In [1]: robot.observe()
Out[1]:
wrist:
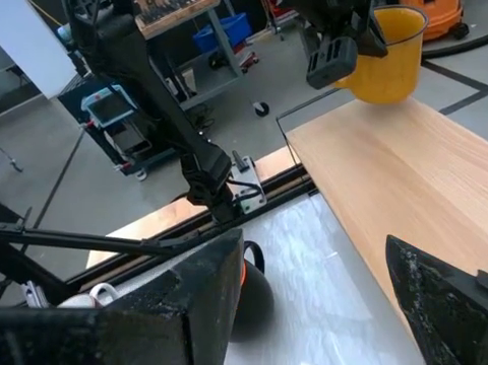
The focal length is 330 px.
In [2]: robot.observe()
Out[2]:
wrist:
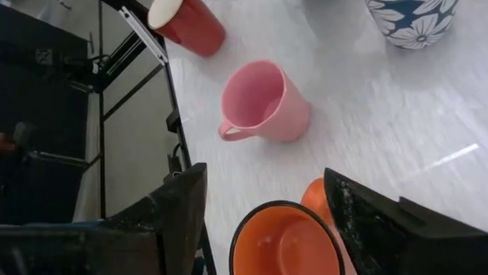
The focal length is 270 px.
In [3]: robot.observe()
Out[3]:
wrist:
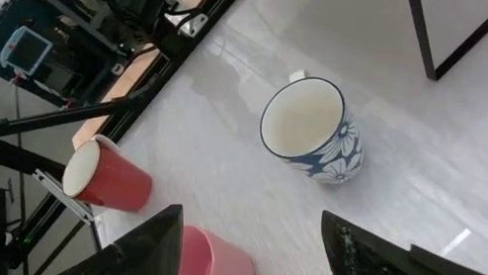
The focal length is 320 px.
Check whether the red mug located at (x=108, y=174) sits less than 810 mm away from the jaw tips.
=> Yes
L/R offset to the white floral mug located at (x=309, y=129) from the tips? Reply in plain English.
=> The lateral shift required before the jaws line up with the white floral mug located at (x=309, y=129) is 75 mm right.
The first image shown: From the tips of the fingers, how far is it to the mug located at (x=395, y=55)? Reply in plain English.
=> The mug located at (x=395, y=55) is located 380 mm from the end effector's fingertips.
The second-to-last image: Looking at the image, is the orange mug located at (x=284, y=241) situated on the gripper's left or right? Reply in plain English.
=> Relative to the end effector, the orange mug located at (x=284, y=241) falls on the right.
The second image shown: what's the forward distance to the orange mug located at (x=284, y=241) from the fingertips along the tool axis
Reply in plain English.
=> Projected onto the approach axis, the distance from the fingertips to the orange mug located at (x=284, y=241) comes to 161 mm.
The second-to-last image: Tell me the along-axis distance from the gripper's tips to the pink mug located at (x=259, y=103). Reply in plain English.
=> The remaining forward travel before the fingers are even with the pink mug located at (x=259, y=103) is 276 mm.
